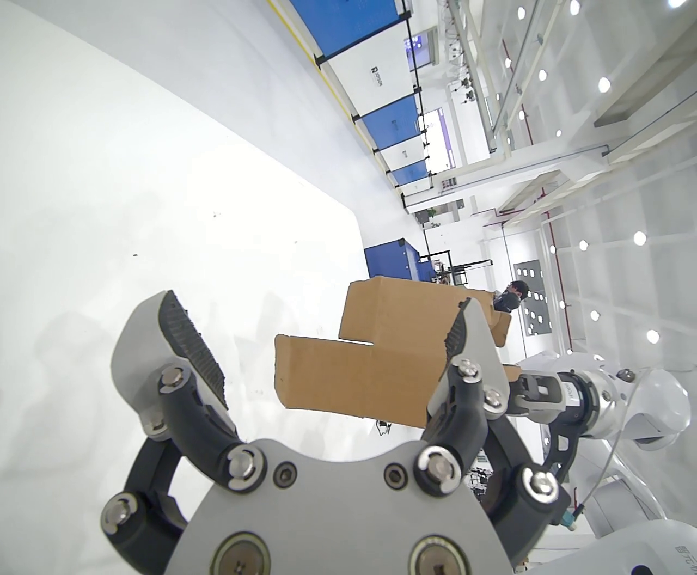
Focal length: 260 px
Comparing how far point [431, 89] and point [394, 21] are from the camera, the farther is point [431, 89].
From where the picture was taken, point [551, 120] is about 16.3 ft away.
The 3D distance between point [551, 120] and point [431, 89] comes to 8.5 ft.
